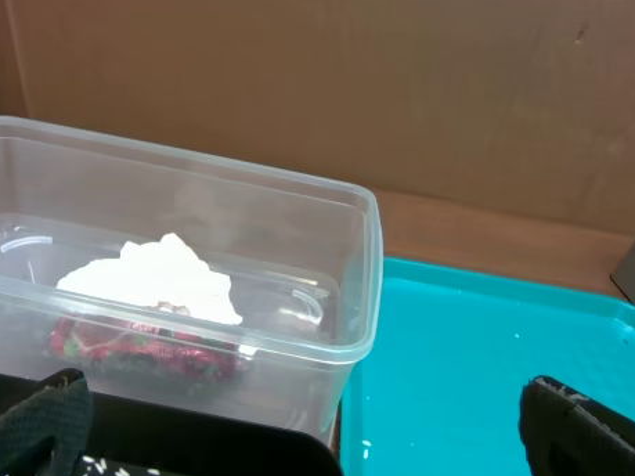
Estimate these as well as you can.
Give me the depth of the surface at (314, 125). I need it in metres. ~0.596 m
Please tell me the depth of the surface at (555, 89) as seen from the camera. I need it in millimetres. ~540 mm
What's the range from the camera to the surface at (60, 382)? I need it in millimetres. ~84 mm
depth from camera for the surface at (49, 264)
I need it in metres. ~0.366 m
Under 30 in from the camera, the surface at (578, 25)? yes
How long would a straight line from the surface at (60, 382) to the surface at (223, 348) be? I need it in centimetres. ~12.0 cm
